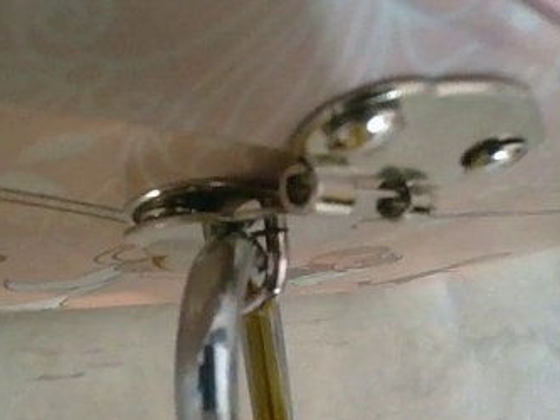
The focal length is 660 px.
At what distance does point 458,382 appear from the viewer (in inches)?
7.86

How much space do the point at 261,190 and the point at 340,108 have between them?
1.3cm

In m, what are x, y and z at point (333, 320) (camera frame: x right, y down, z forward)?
(0.014, 0.028, 0.167)

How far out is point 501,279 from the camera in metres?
0.23

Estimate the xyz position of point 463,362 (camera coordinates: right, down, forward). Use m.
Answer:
(0.057, 0.048, 0.204)

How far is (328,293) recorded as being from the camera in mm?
168

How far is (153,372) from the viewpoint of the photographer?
0.13 m

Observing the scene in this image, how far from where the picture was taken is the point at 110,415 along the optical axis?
11.8 cm

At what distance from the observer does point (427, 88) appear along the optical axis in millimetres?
47

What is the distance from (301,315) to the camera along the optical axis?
15.9 cm

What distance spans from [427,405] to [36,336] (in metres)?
0.12

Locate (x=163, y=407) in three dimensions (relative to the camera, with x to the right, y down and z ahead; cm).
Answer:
(-2.3, 3.9, 12.7)

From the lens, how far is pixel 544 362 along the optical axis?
24.2cm

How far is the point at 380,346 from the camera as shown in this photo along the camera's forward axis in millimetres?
177
